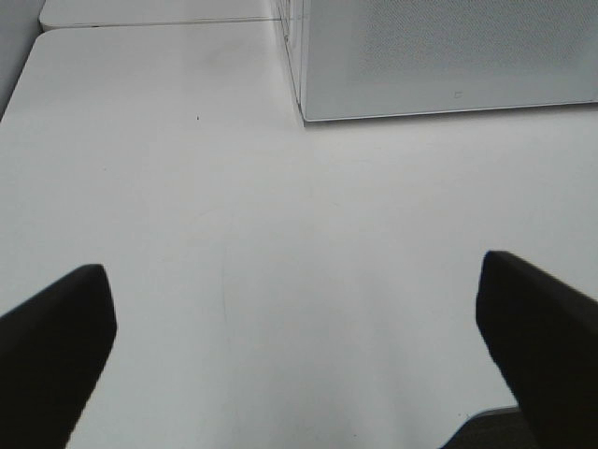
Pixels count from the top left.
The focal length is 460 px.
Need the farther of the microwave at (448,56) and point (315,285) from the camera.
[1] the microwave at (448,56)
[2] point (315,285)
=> 1
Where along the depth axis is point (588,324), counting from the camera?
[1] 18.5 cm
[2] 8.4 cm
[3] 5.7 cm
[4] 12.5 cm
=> 2
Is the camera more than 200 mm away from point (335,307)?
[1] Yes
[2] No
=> 1
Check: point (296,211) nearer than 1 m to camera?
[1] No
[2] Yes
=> 2
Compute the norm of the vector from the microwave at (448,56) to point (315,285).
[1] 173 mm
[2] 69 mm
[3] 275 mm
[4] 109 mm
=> 3
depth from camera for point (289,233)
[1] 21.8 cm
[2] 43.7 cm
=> 2
